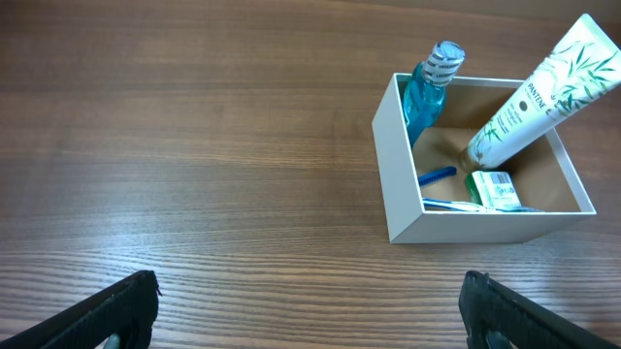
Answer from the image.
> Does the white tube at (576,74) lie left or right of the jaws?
right
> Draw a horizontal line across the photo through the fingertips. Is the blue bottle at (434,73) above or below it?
above
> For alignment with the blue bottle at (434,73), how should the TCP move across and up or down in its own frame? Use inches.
right: 4.8 in, then up: 1.0 in
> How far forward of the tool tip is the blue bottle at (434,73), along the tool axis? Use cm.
25.4 cm
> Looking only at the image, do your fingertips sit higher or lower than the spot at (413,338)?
higher
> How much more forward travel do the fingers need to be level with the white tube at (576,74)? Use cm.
23.6 cm
